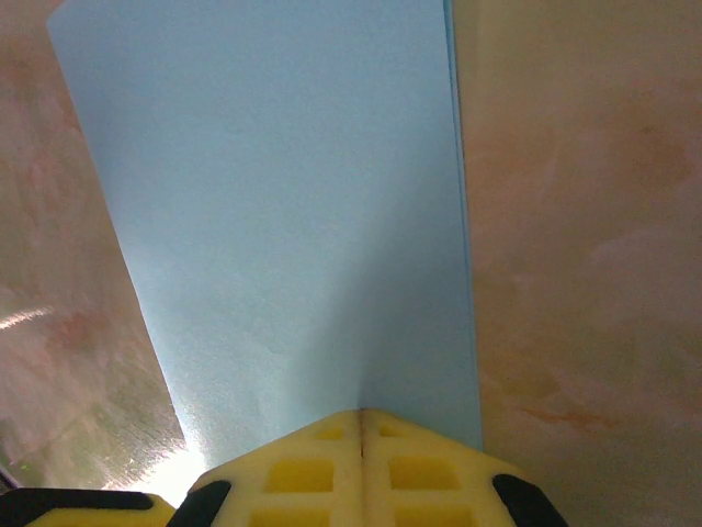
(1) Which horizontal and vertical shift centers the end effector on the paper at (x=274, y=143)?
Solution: left by 0.018 metres, up by 0.058 metres
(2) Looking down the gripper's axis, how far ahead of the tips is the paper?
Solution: around 0.018 metres
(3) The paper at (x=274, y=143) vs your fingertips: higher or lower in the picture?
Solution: higher
